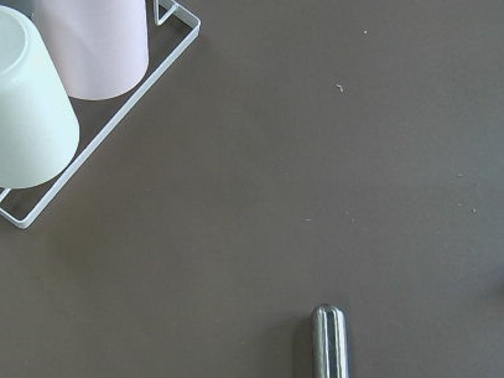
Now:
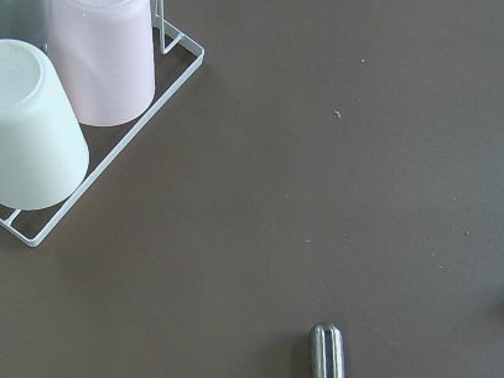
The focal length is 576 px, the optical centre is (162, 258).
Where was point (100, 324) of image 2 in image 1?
[94, 307]
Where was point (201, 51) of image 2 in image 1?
[197, 22]
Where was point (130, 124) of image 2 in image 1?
[123, 98]
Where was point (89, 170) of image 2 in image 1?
[81, 146]
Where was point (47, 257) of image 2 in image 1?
[38, 239]
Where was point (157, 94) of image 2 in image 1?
[151, 67]
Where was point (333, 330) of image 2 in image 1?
[336, 311]
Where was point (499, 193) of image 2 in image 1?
out of view
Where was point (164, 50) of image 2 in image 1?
[158, 21]
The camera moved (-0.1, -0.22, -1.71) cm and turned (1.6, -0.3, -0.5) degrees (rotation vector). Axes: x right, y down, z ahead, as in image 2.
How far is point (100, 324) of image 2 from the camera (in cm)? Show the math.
Match in image 1: (94, 307)
Lens distortion: small
Corrected for the turn = (94, 307) rotated by (-1.6, 0.3, 0.5) degrees = (96, 323)
Shift in x = 96 - 100 = -4 px, too small to triangulate
Estimated depth ≈ 43.7 cm
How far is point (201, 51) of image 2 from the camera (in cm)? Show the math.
Match in image 1: (197, 22)
Lens distortion: small
Corrected for the turn = (197, 22) rotated by (-1.6, 0.3, 0.5) degrees = (202, 41)
Shift in y = 41 - 51 = -10 px
Pixels from centre = 41 - 258 = -217 px
Depth = (focal length × move down - pixels from centre × move ahead) / shift = (576 × (-0.22) - (-217) × (-1.71)) / (-10) = (-126.72 - 371.07) / (-10) = -497.79 / (-10) = 49.8 cm
